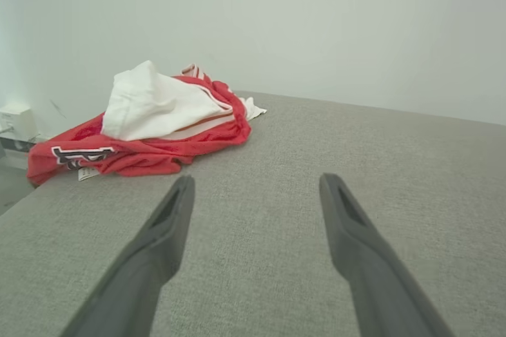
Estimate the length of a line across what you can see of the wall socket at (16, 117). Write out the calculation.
Physical size ≈ 10.1 cm
Opposite edges: (14, 104), (20, 140)
Size in the image = sqrt((20 - 14)^2 + (140 - 104)^2) = 36 px
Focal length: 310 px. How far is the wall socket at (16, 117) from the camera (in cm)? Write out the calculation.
Distance = focal length * physical size / size in the image = 310 * 10.1 / 36 = 87.0 cm
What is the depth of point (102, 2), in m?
0.69
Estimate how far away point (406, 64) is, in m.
0.61
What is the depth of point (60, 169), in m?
0.34
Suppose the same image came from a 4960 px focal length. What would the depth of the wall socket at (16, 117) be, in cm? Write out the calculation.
Distance = focal length * physical size / size in the image = 4960 * 10.1 / 36 = 1391.6 cm
